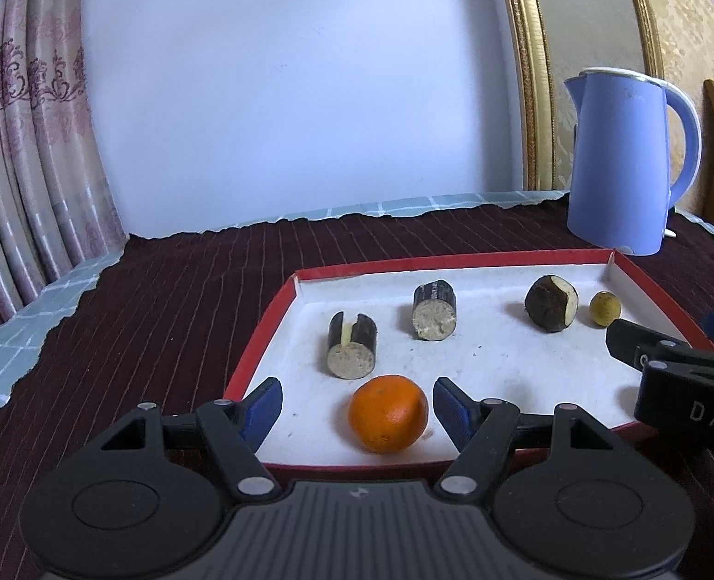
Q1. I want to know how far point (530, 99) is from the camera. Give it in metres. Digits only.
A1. 0.566

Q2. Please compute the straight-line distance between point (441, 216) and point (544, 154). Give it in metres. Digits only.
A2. 0.359

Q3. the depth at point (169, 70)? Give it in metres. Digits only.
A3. 0.709

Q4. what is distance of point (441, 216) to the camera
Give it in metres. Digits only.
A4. 0.480

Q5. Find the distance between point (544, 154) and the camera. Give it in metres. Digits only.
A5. 0.617

